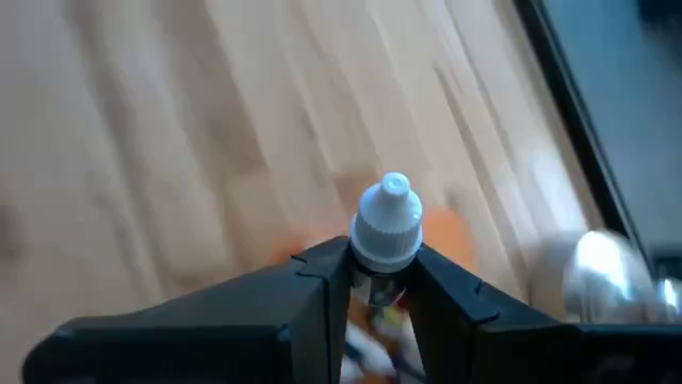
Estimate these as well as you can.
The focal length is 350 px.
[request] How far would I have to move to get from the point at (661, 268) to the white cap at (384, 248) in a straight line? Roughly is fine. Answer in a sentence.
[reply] The distance of the point at (661, 268) from the white cap at (384, 248) is about 48 centimeters.
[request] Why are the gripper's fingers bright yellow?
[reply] The gripper's fingers are black, not yellow.
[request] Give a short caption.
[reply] Gripper holding a small bottle above a wooden surface
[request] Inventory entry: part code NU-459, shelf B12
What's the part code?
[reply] NU-459
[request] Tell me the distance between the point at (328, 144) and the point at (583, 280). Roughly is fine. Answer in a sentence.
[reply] The Euclidean distance from the point at (328, 144) to the point at (583, 280) measures 26 centimeters.
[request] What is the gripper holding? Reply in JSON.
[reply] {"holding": "small bottle with a white cap"}
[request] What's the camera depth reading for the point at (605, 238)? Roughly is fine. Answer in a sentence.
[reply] The point at (605, 238) has a depth from the camera of 33 centimeters.
